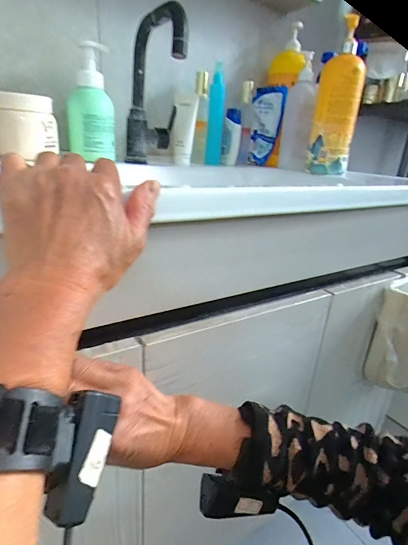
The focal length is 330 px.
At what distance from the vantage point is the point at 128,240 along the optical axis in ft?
0.783

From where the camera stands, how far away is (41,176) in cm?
21.4

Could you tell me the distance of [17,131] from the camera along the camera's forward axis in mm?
523

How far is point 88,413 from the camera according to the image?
199 millimetres

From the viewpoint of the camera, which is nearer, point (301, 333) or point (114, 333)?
point (114, 333)

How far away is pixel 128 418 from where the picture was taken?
243mm

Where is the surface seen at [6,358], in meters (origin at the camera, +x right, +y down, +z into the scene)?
(-0.100, 0.043, 0.166)

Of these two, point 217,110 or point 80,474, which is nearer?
point 80,474

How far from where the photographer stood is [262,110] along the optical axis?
2.667ft

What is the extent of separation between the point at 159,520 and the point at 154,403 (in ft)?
2.060

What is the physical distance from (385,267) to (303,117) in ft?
1.270

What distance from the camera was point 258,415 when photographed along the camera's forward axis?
294 mm

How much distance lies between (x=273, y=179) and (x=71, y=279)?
0.648 meters

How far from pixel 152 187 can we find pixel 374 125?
3.565 feet

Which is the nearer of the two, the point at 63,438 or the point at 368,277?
the point at 63,438

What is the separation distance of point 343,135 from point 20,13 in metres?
0.626

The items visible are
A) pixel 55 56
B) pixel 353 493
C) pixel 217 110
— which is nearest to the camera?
pixel 353 493

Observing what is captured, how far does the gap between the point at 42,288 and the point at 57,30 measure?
2.091 ft

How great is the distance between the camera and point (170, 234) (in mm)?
318

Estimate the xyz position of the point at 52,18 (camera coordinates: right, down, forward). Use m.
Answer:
(-0.273, -0.457, 0.591)

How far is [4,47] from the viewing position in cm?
56.8

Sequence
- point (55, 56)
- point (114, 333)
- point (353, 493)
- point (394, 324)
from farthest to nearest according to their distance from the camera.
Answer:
point (55, 56) → point (394, 324) → point (114, 333) → point (353, 493)

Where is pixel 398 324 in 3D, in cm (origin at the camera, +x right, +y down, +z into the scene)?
(33.3, 9.0, 56.3)
